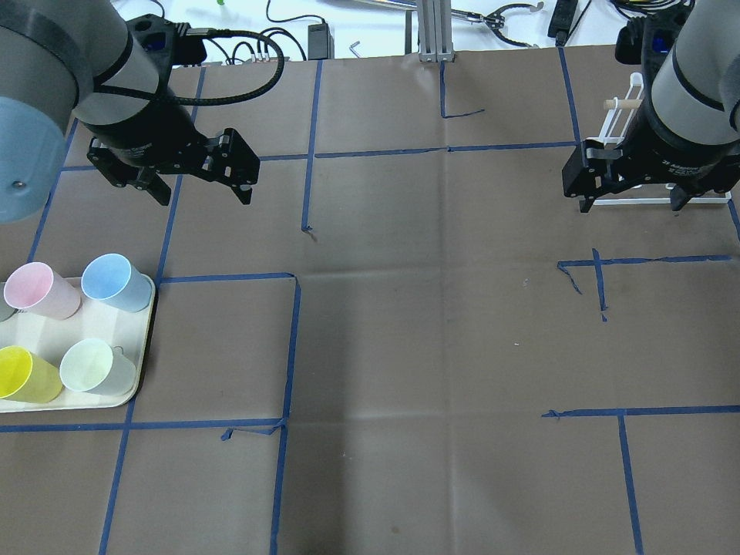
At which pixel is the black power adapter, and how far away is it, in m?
(321, 43), 1.203 m
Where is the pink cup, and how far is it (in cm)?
(31, 287), 86.5 cm
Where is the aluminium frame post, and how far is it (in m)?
(436, 45), 1.032 m
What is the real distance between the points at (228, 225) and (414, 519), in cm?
57.5
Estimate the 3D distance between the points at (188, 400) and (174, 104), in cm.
50.9
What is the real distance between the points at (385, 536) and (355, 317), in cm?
32.3
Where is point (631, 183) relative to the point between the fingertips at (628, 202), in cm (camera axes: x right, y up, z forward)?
-2.6, 0.6, -8.0
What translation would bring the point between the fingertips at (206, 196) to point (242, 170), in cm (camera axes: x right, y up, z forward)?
6.5, 1.4, -7.2
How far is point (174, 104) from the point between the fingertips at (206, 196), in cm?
15.0
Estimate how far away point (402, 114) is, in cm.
102.7
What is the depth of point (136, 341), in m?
0.86
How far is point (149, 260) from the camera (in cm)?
91.8
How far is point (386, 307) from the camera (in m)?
0.86
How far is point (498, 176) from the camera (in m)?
0.95
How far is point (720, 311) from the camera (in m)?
0.83
